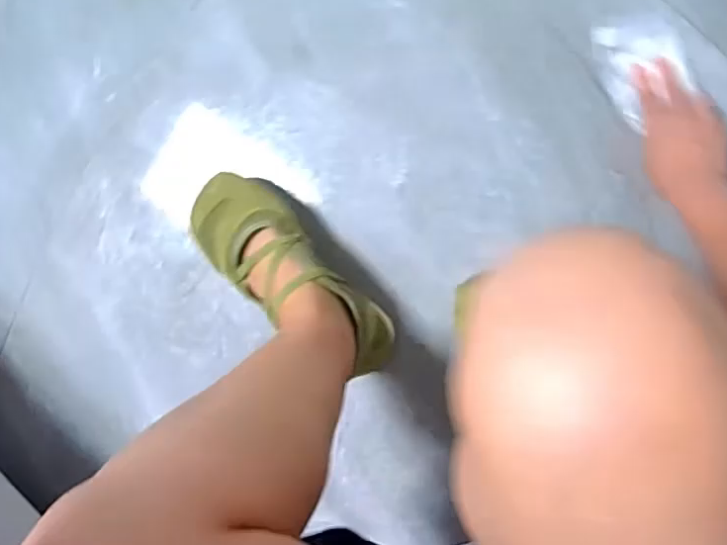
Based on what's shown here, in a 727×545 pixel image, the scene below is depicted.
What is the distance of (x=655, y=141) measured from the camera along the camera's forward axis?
47.1cm

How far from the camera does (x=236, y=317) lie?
2.088 ft

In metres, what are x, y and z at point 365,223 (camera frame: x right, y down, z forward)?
(0.002, -0.048, 0.602)

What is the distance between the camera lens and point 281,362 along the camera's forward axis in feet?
1.453

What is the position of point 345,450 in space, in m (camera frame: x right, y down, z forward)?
(-0.021, 0.188, 0.625)

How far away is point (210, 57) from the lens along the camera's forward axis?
0.622 metres

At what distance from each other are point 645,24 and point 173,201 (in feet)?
1.712

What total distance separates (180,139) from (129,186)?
0.079 meters

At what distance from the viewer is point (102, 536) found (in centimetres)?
22.8

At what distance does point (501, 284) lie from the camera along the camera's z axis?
197 mm

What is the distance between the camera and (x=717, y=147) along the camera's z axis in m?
0.438

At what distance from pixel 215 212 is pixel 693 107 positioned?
1.494ft

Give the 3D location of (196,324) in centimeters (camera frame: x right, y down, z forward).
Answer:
(-18.2, 5.3, 64.4)

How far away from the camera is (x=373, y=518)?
63.4 cm

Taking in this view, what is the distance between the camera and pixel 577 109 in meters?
0.550

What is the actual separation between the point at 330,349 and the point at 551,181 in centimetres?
26.6
